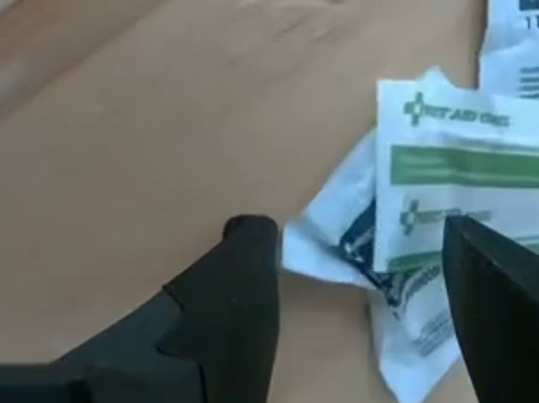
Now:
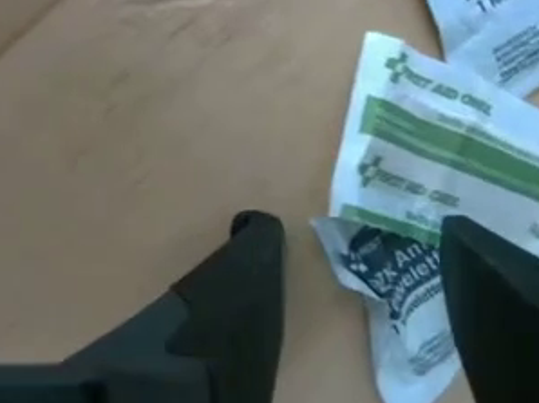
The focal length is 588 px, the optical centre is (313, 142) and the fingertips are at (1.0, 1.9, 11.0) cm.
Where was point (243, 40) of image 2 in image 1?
[341, 47]
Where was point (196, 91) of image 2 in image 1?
[286, 89]
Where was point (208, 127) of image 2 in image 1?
[291, 125]
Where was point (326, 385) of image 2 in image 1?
[326, 369]
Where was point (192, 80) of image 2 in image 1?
[287, 78]
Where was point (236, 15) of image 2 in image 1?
[341, 22]
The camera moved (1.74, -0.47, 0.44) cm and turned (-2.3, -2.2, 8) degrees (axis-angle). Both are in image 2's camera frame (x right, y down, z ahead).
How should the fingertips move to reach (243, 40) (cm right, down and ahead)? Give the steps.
Match in image 1: (341, 47)
Lens distortion: small
With the camera's turn undone = (341, 47) rotated by (2.3, 2.2, -8) degrees = (349, 18)
Shift in x = 349 - 243 = 106 px
Pixels from centre = 349 - 313 = 36 px
Depth = (focal length · move right - pixels from centre · move ahead) / shift = (588 · 1.74 - 36 · 0.44) / 106 = (1023.12 - 15.84) / 106 = 1007.28 / 106 = 9.5 cm
Right of the camera = (x - centre x) · depth / focal length = (243 - 313) · 9.5 / 588 = -1.1 cm
Down from the camera = (y - centre y) · depth / focal length = (40 - 142) · 9.5 / 588 = -1.6 cm
From the fingertips = (right, down, depth) - fingertips = (-1.1, -1.6, 9.5) - (1.0, 1.9, 11.0) = (-2.1, -3.5, -1.5) cm
Is that point where the fingertips would close? no
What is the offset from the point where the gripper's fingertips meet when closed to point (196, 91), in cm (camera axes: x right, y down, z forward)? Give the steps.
Match in image 1: (286, 89)
Lens distortion: small
With the camera's turn undone = (286, 89) rotated by (2.3, 2.2, -8) degrees = (300, 68)
Shift in x = 300 - 196 = 104 px
Pixels from centre = 300 - 313 = -13 px
Depth = (focal length · move right - pixels from centre · move ahead) / shift = (588 · 1.74 - (-13) · 0.44) / 104 = (1023.12 - (-5.72)) / 104 = 1028.84 / 104 = 9.9 cm
Right of the camera = (x - centre x) · depth / focal length = (196 - 313) · 9.9 / 588 = -2.0 cm
Down from the camera = (y - centre y) · depth / focal length = (91 - 142) · 9.9 / 588 = -0.9 cm
From the fingertips = (right, down, depth) - fingertips = (-2.0, -0.9, 9.9) - (1.0, 1.9, 11.0) = (-3.0, -2.8, -1.1) cm
Is that point where the fingertips would close? no
